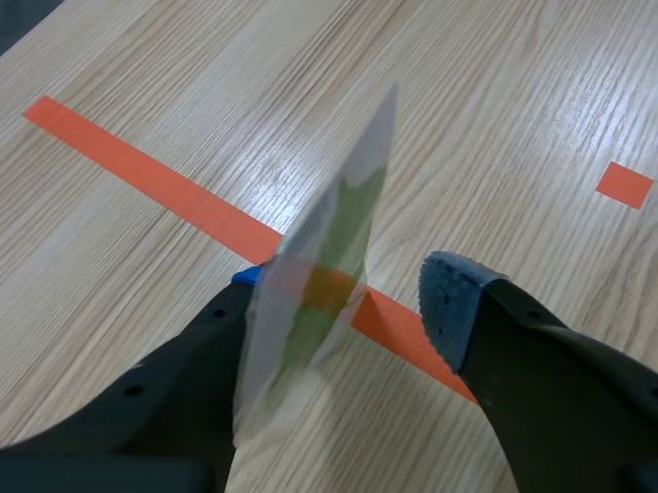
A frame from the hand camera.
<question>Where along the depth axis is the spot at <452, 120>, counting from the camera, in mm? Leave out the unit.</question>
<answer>218</answer>
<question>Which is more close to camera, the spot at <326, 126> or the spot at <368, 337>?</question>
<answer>spot at <368, 337></answer>
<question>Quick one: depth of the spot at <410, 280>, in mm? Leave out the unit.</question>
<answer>186</answer>
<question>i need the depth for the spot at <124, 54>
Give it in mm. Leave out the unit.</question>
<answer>279</answer>
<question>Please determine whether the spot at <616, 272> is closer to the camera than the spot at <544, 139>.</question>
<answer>yes</answer>
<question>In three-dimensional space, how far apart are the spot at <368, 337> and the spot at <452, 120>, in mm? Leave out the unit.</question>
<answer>126</answer>
